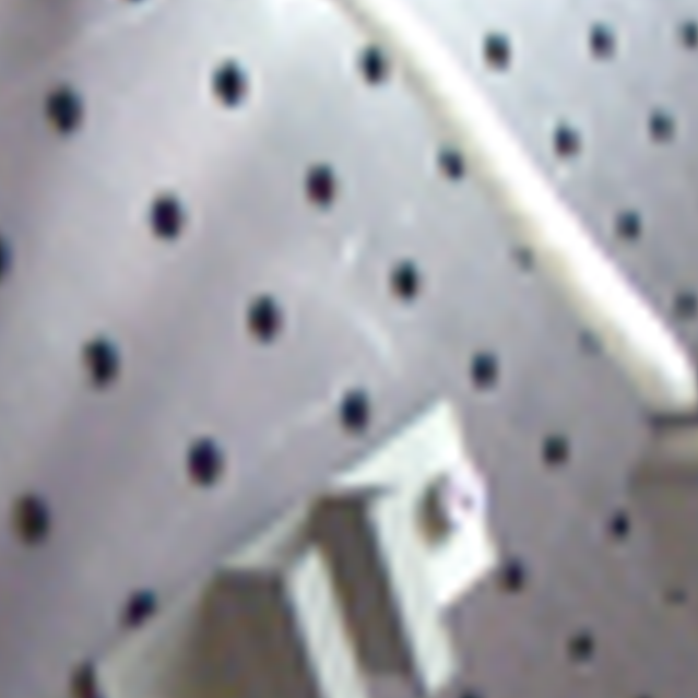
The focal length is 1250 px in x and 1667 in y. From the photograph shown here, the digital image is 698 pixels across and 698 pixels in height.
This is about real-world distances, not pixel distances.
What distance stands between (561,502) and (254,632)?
0.091 m

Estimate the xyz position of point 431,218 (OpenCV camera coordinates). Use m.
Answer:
(0.018, -0.021, 0.266)

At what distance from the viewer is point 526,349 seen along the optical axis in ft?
0.915

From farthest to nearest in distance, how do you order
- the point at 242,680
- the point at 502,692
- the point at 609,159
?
the point at 609,159
the point at 502,692
the point at 242,680

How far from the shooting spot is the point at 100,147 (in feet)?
0.735

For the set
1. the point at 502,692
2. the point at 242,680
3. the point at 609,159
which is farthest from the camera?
the point at 609,159

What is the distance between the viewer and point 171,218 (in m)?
0.247

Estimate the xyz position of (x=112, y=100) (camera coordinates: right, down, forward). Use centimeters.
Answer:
(-4.4, -3.5, 22.6)

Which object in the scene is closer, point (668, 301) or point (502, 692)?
point (502, 692)

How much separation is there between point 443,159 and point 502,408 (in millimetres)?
44

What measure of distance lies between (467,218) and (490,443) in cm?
3.7

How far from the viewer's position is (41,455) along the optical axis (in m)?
0.214

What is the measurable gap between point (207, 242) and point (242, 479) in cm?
3.4

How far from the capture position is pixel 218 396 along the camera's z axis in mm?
234

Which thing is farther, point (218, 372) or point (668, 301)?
point (668, 301)

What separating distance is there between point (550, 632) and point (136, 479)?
0.105 meters

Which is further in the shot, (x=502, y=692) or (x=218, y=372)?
(x=502, y=692)

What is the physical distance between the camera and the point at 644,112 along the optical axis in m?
0.306

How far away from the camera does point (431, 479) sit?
0.840 ft

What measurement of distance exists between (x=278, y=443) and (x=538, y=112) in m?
0.091

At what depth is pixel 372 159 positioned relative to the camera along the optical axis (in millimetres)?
258

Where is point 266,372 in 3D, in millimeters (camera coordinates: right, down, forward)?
(-16, 3, 240)

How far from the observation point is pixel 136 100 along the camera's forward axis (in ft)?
0.748
